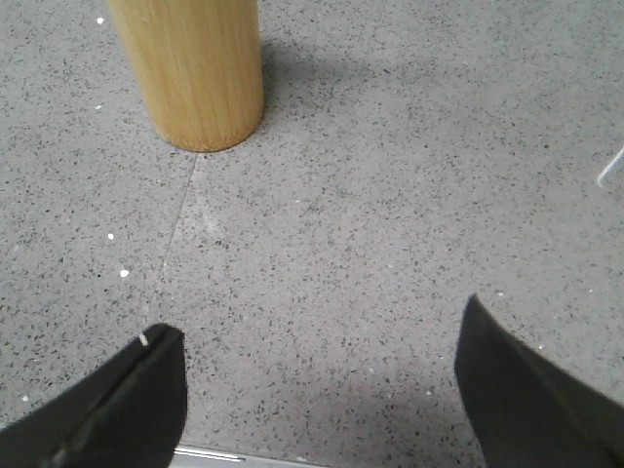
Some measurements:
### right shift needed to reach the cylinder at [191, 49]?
no

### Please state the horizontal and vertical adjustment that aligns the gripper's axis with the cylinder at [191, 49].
66 millimeters to the left and 67 millimeters up

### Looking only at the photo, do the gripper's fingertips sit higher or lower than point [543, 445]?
higher

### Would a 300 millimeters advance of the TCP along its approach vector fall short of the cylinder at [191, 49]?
no

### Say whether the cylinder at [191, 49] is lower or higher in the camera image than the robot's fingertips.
higher

